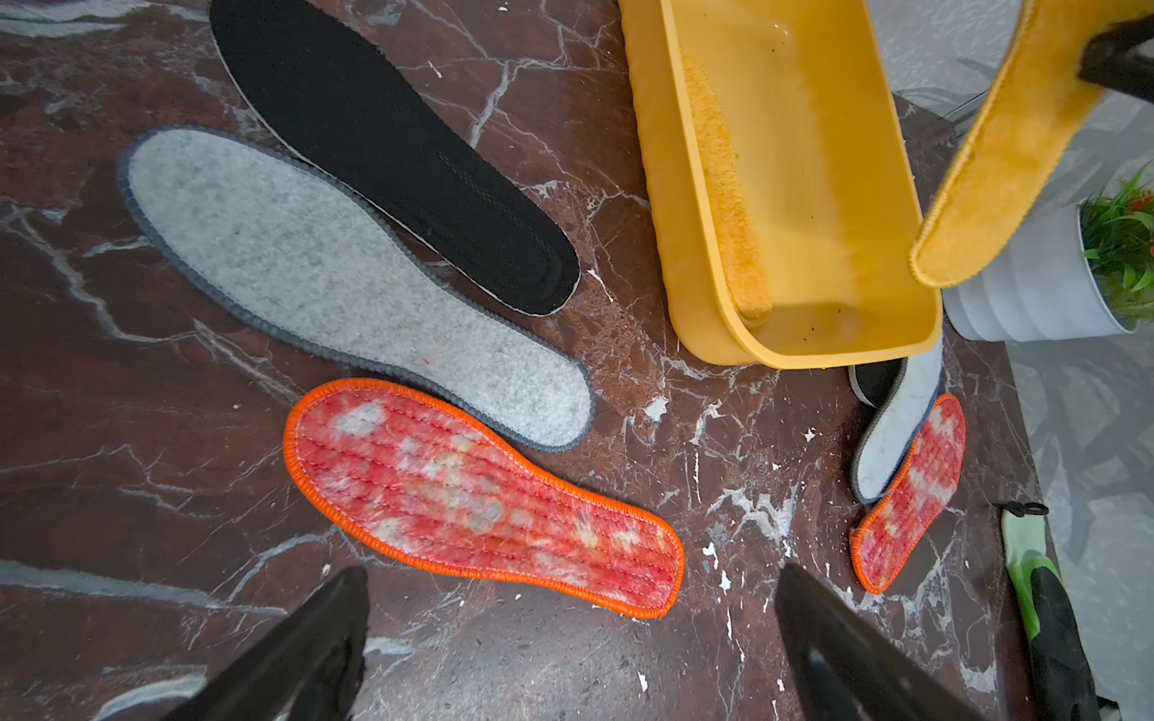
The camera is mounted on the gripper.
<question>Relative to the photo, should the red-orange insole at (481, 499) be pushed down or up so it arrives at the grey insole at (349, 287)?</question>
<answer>Up</answer>
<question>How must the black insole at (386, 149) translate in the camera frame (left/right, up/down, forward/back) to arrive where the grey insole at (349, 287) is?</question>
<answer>Left 1.0 cm, down 7.7 cm, back 2.0 cm</answer>
